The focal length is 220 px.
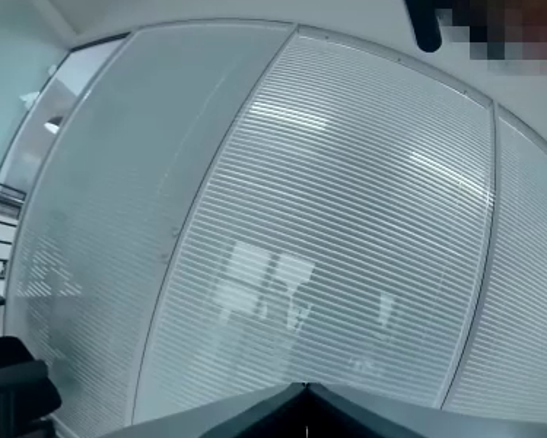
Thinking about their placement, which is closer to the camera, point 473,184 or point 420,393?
point 420,393

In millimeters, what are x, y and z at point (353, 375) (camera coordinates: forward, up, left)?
(565, -506, -260)

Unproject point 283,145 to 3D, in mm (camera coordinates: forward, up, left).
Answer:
(854, 282, -36)

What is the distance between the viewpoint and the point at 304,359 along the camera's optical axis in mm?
603

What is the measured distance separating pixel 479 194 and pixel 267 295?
0.962 meters

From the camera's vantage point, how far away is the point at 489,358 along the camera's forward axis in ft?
1.633

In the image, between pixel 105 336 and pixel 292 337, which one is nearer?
pixel 292 337

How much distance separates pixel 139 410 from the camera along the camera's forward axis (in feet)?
1.918

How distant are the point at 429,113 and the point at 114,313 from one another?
5.160 ft

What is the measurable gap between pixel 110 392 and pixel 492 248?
1.680 m

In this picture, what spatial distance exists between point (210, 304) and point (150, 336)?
270 millimetres

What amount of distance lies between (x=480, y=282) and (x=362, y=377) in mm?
597

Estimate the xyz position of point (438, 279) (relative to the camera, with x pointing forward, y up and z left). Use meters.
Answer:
(0.637, -0.190, -0.589)

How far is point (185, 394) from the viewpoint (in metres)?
0.600

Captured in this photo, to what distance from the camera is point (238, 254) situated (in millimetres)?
739

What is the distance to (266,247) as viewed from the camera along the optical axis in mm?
737

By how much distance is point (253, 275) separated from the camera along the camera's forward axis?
71.2 cm

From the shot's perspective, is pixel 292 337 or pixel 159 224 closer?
pixel 292 337

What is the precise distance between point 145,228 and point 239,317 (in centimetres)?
49.6

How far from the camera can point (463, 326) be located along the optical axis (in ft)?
1.861

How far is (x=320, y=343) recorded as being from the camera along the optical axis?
24.21 inches
